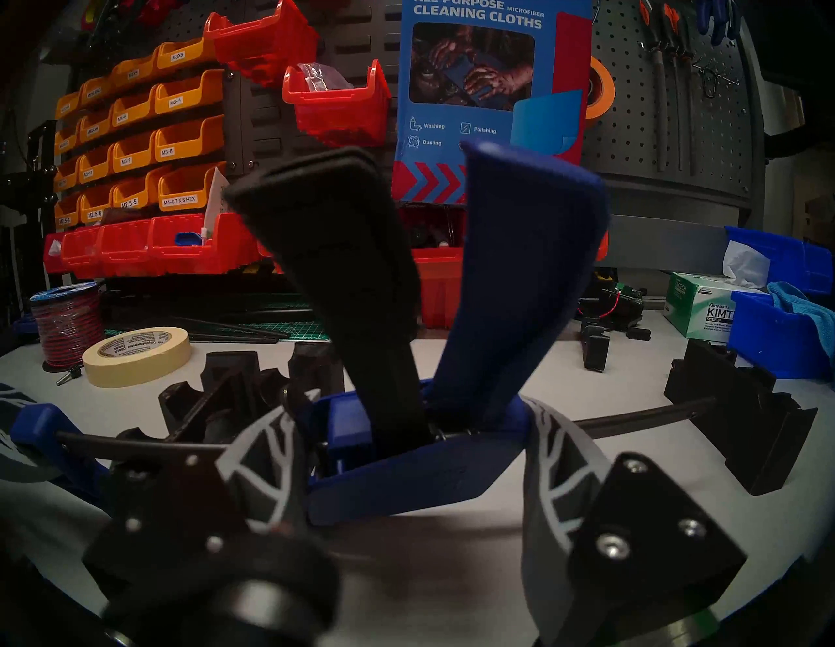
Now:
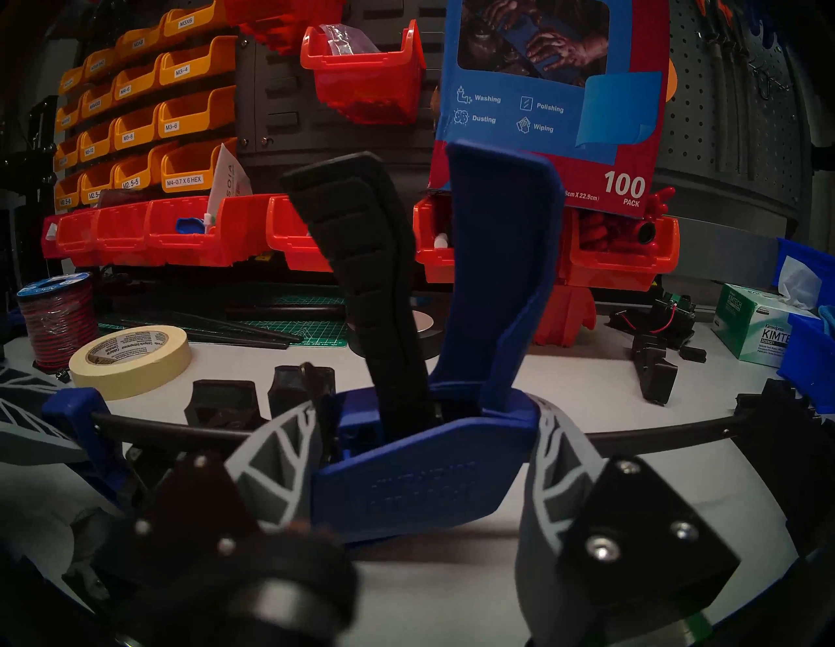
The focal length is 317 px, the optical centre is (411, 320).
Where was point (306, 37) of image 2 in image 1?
[286, 75]
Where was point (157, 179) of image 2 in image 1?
[154, 199]
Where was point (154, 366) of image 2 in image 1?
[160, 356]
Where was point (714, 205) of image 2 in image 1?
[658, 202]
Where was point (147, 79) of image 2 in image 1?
[143, 108]
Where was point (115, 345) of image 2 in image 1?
[122, 344]
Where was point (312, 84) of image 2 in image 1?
[293, 116]
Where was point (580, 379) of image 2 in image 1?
hidden
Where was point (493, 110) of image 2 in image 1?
[439, 135]
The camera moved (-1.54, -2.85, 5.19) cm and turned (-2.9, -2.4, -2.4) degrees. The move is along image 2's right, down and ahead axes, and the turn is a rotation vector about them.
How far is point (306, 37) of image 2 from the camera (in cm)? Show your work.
Match in image 1: (286, 75)
Lens distortion: too large to triangulate
Depth ≈ 25.2 cm
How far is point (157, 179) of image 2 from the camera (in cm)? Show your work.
Match in image 1: (154, 199)
Lens distortion: too large to triangulate
Depth ≈ 39.1 cm
